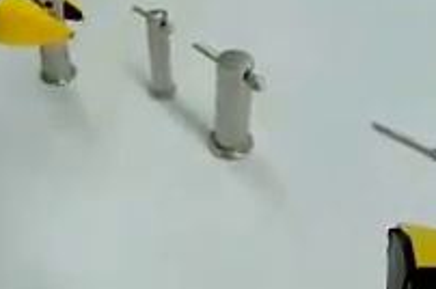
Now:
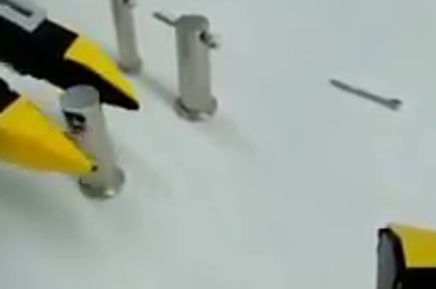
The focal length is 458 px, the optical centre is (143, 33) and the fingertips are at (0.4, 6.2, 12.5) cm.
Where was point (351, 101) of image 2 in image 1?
[391, 147]
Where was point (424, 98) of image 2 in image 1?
out of view
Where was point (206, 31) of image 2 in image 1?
[250, 70]
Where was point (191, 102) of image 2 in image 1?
[225, 139]
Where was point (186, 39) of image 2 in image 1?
[228, 77]
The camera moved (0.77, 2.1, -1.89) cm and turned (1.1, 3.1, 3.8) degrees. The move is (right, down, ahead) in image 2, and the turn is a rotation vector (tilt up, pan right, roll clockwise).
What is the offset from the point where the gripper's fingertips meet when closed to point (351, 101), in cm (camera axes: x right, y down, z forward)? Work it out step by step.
In image 1: (391, 147)
Lens distortion: too large to triangulate
Depth by eye ≈ 27.6 cm
Right of the camera ≈ 13.7 cm
Down from the camera ≈ 4.5 cm
From the fingertips = (right, down, depth) - fingertips = (13.7, 4.5, 27.6) - (0.4, 6.2, 12.5) = (13.3, -1.7, 15.1) cm
Between the fingers? no
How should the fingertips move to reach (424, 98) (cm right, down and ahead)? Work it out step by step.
In image 1: out of view, so can't triangulate
Depth by eye ≈ 26.6 cm
Right of the camera ≈ 19.0 cm
Down from the camera ≈ 4.4 cm
From the fingertips = (right, down, depth) - fingertips = (19.0, 4.4, 26.6) - (0.4, 6.2, 12.5) = (18.6, -1.8, 14.1) cm
Between the fingers? no
